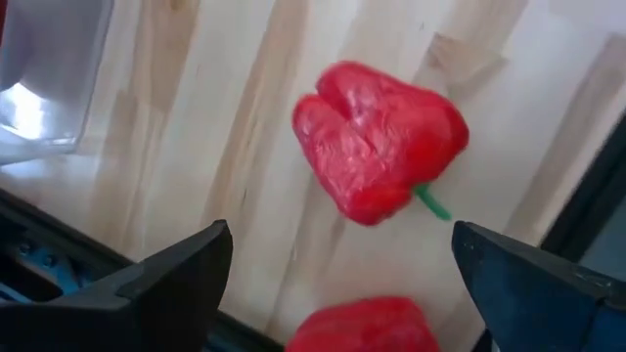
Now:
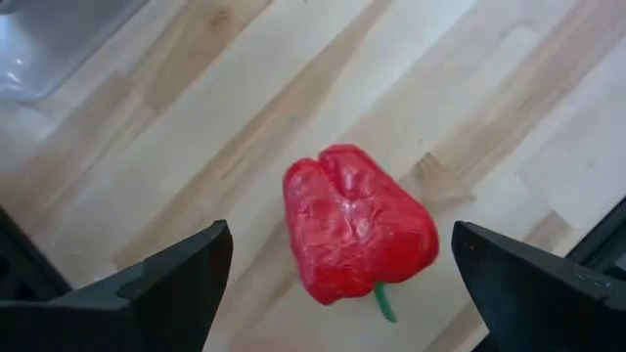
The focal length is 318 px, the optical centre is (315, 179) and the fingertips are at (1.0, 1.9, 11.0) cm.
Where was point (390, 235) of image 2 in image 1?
[406, 135]
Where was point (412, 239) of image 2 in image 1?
[430, 130]
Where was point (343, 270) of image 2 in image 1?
[373, 187]
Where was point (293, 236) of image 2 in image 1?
[318, 172]
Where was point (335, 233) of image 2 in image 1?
[354, 155]
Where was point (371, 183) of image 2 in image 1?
[371, 90]
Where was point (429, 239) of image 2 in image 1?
[451, 124]
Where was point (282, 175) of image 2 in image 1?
[290, 120]
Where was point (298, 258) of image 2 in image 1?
[330, 192]
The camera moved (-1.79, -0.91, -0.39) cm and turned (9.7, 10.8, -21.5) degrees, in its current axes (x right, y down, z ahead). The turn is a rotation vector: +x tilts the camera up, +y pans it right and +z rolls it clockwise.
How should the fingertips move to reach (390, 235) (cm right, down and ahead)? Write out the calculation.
Match in image 1: (406, 135)
Lens distortion: small
Corrected for the turn = (406, 135) rotated by (-9.7, -10.8, 21.5) degrees = (344, 213)
Disparity in x = 344 - 390 = -46 px
Pixels from centre = 344 - 315 = 29 px
Depth = (focal length × move right - pixels from centre × move ahead) / disparity = (318 × (-1.79) - 29 × (-0.39)) / (-46) = (-569.22 - (-11.31)) / (-46) = -557.91 / (-46) = 12.1 cm
Right of the camera = (x - centre x) × depth / focal length = (390 - 315) × 12.1 / 318 = 2.9 cm
Down from the camera = (y - centre y) × depth / focal length = (235 - 179) × 12.1 / 318 = 2.1 cm
Offset = (right, down, depth) - fingertips = (2.9, 2.1, 12.1) - (1.0, 1.9, 11.0) = (1.9, 0.2, 1.1) cm
If I closed now, would that point be between the fingertips? maybe
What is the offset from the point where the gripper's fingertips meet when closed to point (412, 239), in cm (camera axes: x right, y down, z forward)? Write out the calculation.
Match in image 1: (430, 130)
Lens distortion: small
Corrected for the turn = (430, 130) rotated by (-9.7, -10.8, 21.5) degrees = (366, 217)
Disparity in x = 366 - 412 = -46 px
Pixels from centre = 366 - 315 = 51 px
Depth = (focal length × move right - pixels from centre × move ahead) / disparity = (318 × (-1.79) - 51 × (-0.39)) / (-46) = (-569.22 - (-19.89)) / (-46) = -549.33 / (-46) = 11.9 cm
Right of the camera = (x - centre x) × depth / focal length = (412 - 315) × 11.9 / 318 = 3.6 cm
Down from the camera = (y - centre y) × depth / focal length = (239 - 179) × 11.9 / 318 = 2.2 cm
Offset = (right, down, depth) - fingertips = (3.6, 2.2, 11.9) - (1.0, 1.9, 11.0) = (2.6, 0.3, 0.9) cm
If I closed now, would that point be between the fingertips? maybe
